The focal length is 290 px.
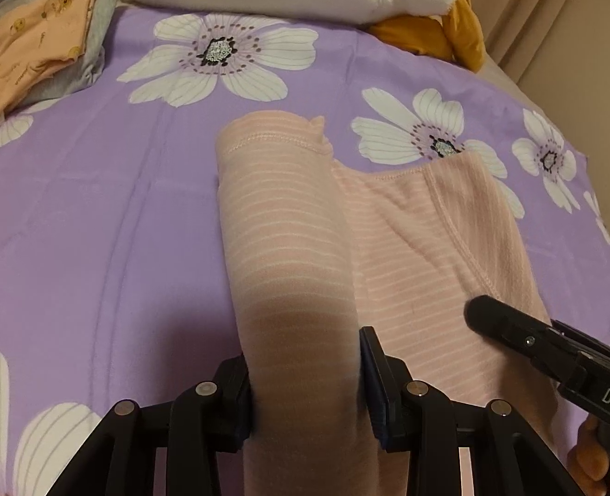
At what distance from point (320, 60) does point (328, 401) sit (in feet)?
1.19

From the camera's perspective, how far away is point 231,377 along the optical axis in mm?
79

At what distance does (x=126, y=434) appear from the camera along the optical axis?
1.96 inches

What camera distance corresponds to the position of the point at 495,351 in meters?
0.12

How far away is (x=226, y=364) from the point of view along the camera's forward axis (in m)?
0.09

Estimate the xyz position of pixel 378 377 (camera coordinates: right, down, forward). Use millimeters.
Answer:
(22, 39, 78)

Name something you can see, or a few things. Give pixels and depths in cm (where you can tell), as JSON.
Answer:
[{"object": "folded orange garment", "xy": [26, 46]}, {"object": "pink striped garment", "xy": [411, 241], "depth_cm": 14.6}, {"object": "purple flowered bedspread", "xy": [86, 232], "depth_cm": 14.1}]

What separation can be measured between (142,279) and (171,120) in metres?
0.15

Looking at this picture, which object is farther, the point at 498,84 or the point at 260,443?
the point at 498,84

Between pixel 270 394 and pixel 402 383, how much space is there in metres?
0.04

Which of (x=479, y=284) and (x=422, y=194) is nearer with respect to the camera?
(x=479, y=284)

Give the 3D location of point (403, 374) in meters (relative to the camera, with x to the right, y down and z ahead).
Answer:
(0.031, 0.039, 0.079)

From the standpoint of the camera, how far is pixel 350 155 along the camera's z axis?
234 millimetres

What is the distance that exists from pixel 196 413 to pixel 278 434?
0.03 metres

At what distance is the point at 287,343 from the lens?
81 millimetres

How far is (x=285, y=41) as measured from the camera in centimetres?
29.1

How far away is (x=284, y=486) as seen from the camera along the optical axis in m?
0.07

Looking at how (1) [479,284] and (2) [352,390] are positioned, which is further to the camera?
(1) [479,284]
